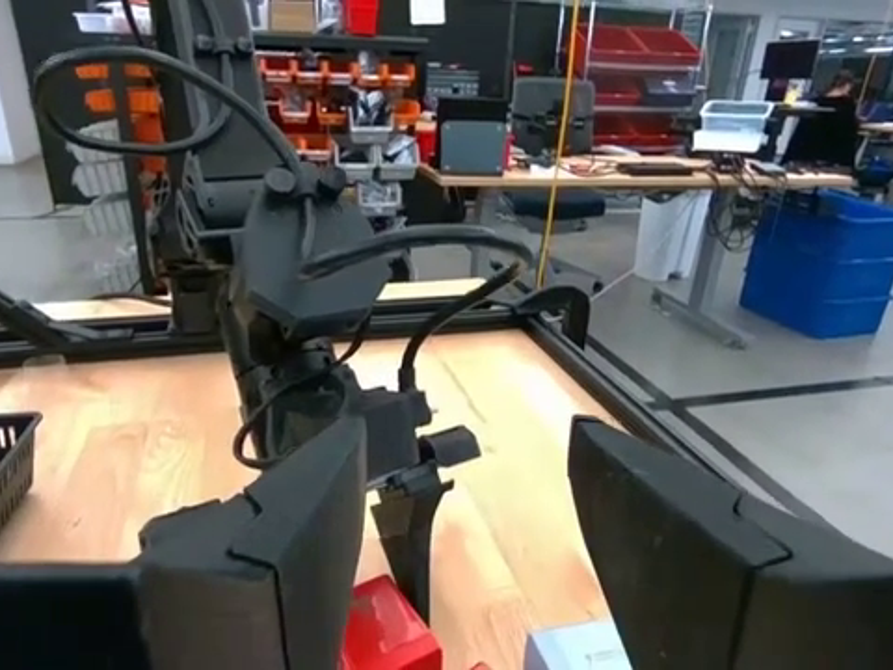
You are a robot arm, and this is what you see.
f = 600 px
Question: In gripper-forward terms, how far away is the red plug-like block at (391,643) from the tips?
Answer: 12.1 centimetres.

Question: how much to move the arm left or right and up or down so it lines up with the red plug-like block at (391,643)
Answer: Left by 1.9 centimetres, down by 18.1 centimetres.

